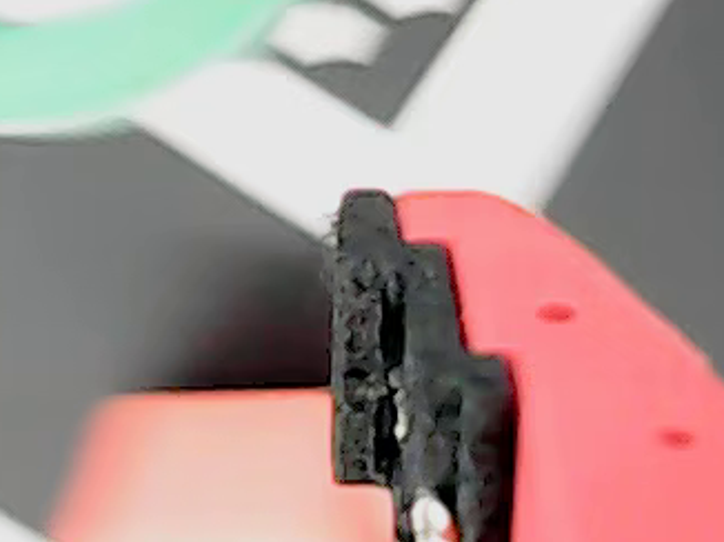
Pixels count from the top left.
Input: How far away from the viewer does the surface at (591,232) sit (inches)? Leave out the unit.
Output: 8.3
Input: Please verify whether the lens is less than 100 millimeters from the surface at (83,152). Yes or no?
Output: no
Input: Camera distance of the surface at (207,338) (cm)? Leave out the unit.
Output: 23.0
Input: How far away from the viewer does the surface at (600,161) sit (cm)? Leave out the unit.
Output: 20.7
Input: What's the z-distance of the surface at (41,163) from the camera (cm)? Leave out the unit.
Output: 22.3
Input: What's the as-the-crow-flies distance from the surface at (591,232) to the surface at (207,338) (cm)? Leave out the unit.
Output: 6.2
